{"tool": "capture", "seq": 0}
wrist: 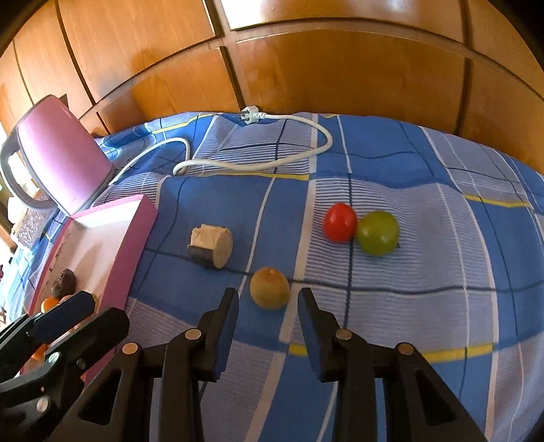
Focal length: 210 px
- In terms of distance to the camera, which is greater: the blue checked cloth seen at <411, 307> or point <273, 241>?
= point <273, 241>
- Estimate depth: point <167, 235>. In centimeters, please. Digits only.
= 19.6
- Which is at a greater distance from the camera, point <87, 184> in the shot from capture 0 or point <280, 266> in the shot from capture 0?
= point <87, 184> in the shot from capture 0
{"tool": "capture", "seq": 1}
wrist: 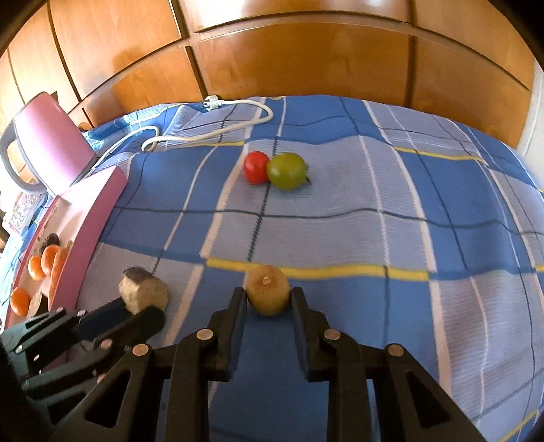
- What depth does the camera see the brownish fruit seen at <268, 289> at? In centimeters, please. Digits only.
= 10.7
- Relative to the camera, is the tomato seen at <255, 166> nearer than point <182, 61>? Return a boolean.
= true
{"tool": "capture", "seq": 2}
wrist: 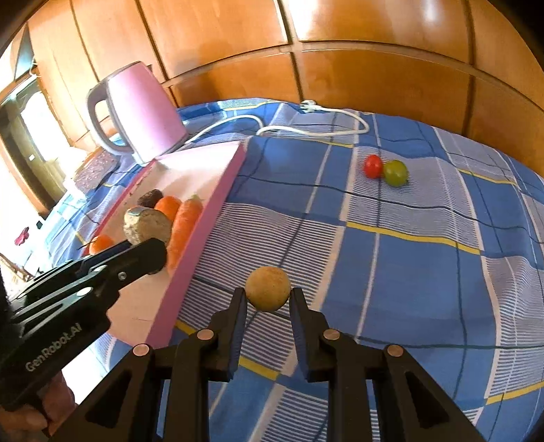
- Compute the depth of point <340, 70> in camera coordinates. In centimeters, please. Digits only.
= 34.8
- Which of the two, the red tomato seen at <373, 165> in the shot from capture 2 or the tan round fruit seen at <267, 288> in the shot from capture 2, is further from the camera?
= red tomato
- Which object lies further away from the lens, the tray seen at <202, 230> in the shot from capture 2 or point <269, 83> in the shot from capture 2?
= point <269, 83> in the shot from capture 2
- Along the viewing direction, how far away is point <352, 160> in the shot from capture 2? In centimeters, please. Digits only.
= 27.6
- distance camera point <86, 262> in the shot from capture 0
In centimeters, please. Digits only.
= 19.2
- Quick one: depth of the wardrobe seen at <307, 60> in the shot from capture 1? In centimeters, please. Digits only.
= 28.6
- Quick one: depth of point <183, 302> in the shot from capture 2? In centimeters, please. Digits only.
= 17.7
